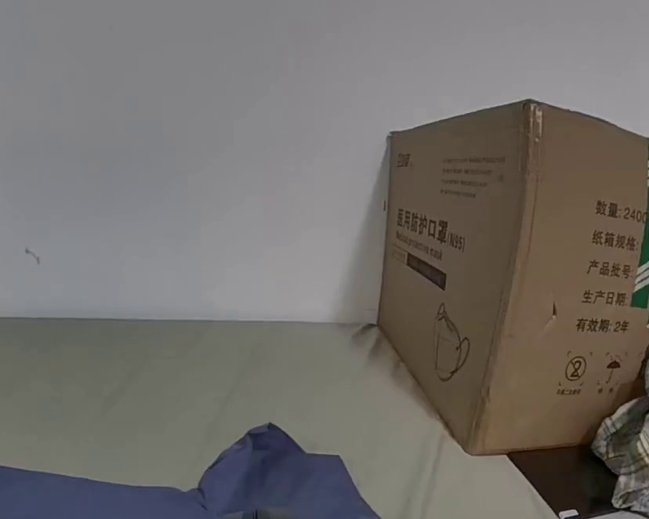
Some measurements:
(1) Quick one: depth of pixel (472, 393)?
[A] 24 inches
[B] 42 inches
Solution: [A]
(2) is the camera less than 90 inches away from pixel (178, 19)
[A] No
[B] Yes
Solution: [B]
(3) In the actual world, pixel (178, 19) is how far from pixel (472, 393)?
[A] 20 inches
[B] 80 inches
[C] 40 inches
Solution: [C]
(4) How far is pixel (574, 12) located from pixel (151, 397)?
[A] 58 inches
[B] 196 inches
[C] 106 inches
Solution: [A]
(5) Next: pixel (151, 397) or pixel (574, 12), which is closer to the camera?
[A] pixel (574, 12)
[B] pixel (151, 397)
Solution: [B]
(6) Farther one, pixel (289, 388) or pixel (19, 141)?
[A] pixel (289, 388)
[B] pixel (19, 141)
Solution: [B]
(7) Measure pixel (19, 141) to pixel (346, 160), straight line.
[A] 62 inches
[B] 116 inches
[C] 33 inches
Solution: [C]
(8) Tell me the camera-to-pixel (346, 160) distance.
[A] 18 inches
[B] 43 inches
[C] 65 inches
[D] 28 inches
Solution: [B]
